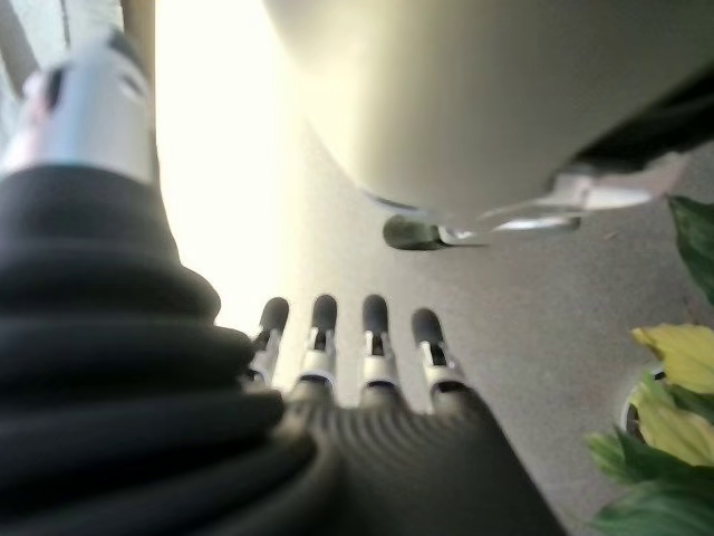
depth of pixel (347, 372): 61.3 centimeters
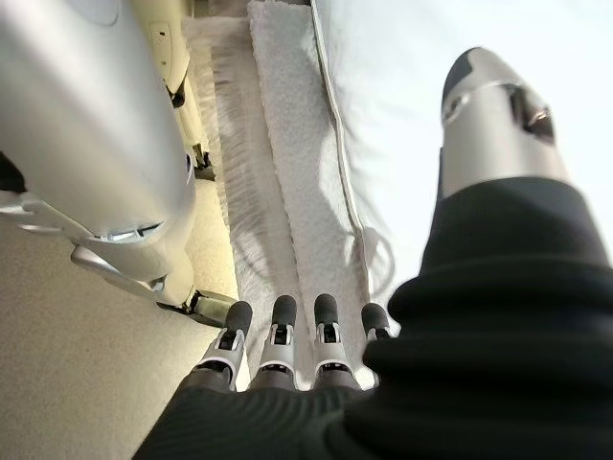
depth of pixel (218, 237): 61.0 centimeters
